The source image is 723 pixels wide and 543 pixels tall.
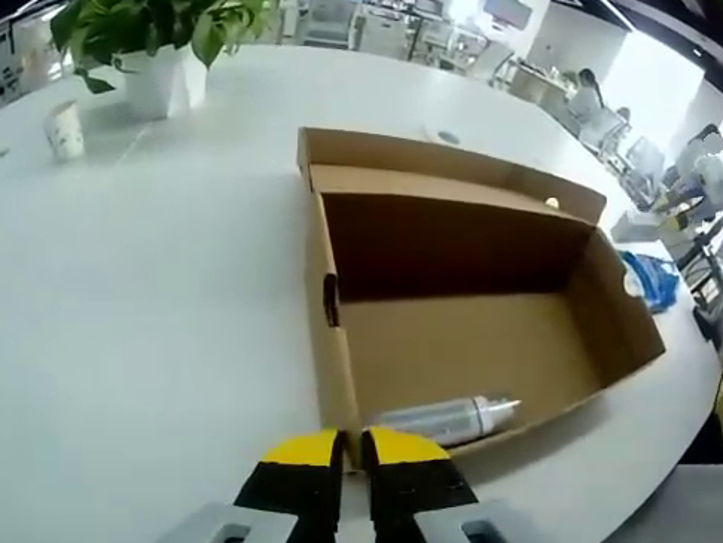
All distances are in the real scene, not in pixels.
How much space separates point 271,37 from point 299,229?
2.990m

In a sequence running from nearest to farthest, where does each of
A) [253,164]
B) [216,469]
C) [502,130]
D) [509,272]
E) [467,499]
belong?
[467,499] < [216,469] < [509,272] < [253,164] < [502,130]

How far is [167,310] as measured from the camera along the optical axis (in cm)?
20.8

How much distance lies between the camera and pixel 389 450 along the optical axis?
8.7cm

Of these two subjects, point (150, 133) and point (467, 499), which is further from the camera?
point (150, 133)

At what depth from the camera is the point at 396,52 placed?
2.484 m

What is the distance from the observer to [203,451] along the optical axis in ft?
0.509

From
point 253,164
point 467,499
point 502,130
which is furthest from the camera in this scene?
point 502,130

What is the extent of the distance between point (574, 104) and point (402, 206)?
10.702 feet

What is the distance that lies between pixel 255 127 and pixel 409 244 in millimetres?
311

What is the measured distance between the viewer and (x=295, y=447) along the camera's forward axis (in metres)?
0.089

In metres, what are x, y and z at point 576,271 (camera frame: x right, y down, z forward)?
(0.241, -0.004, 0.292)

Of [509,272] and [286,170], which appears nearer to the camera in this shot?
[509,272]

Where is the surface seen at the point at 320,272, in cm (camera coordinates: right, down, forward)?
(-2.1, 0.1, 16.1)

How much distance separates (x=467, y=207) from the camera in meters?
0.219

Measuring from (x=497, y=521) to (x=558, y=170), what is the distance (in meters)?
0.723

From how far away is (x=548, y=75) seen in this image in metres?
2.800

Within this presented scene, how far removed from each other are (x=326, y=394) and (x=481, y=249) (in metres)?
0.172

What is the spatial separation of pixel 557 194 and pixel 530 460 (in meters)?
0.299

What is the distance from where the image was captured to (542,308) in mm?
290

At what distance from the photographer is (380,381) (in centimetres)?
20.9

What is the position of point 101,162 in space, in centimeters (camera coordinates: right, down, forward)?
(-35.3, -15.6, 30.1)
